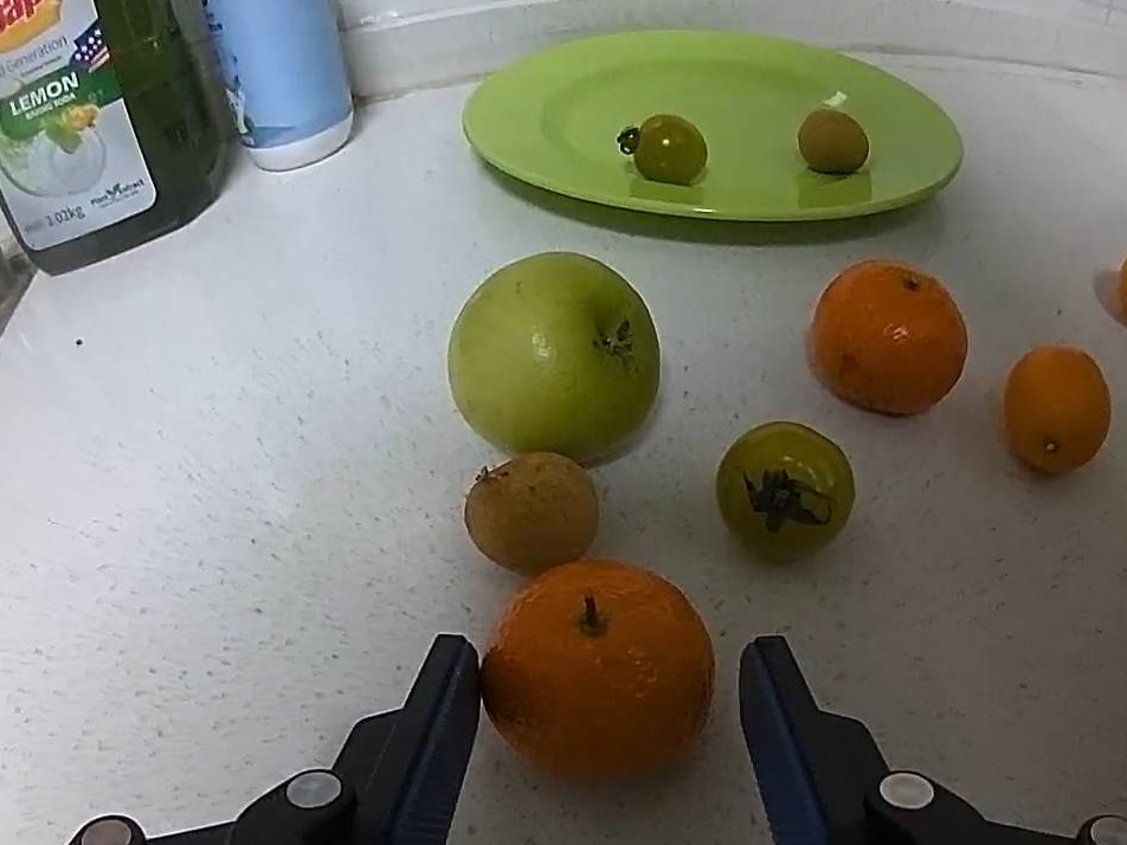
Operator: Which of the two, the green apple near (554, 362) or the green tomato-like fruit near (784, 479), is wider in reality?
(A) the green apple (B) the green tomato-like fruit
Robot: A
Operator: Moving the green tomato-like fruit near (784, 479) horizontally to reach the green plate near (547, 116): right or left?
(A) left (B) right
Robot: A
Operator: In the photo, does the green apple lie right or left of the green tomato-like fruit near (784, 479)?
(A) left (B) right
Robot: A
Operator: Using the green plate near (547, 116) as the origin, is the green apple up or down along the image's vertical axis?
(A) down (B) up
Robot: A
Operator: If the green tomato-like fruit near (784, 479) stays put, does the green plate near (547, 116) need a nudge closer to the camera or farther from the camera to meet it?
(A) farther (B) closer
Robot: B
